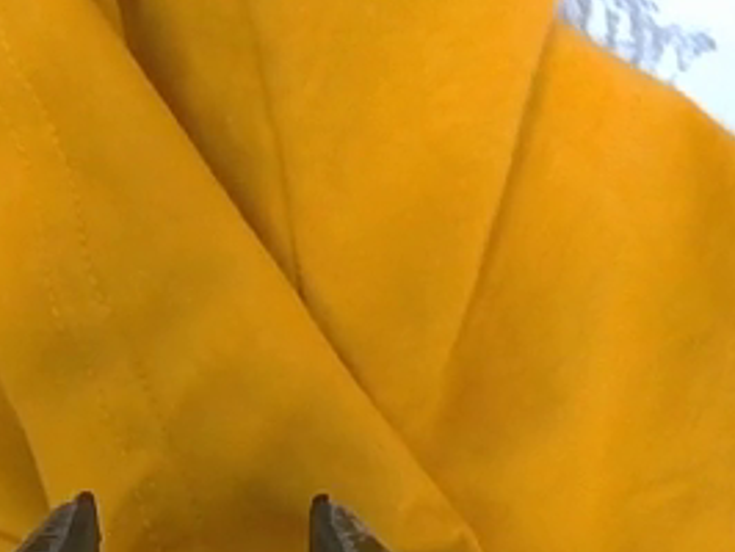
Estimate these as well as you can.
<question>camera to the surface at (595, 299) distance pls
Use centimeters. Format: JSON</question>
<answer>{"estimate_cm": 19.1}</answer>
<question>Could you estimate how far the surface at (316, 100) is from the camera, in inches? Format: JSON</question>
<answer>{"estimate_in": 6.5}</answer>
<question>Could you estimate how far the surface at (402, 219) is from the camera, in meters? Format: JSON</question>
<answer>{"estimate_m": 0.168}</answer>
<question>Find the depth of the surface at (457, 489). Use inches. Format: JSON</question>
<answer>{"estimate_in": 7.1}</answer>
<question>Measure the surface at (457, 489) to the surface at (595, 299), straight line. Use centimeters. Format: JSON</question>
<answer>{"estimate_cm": 4.0}</answer>
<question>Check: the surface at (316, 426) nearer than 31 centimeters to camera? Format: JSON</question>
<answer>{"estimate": true}</answer>
